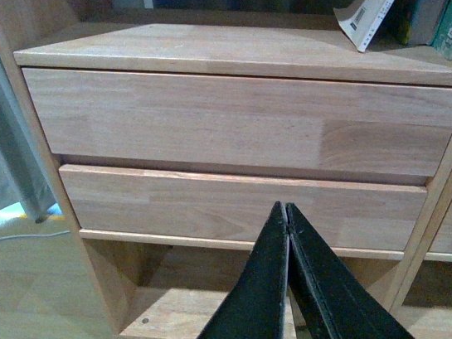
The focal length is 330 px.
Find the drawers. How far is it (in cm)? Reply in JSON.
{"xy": [237, 118], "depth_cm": 42.4}
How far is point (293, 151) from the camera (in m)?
0.445
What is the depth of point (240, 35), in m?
0.490
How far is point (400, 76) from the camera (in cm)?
38.0
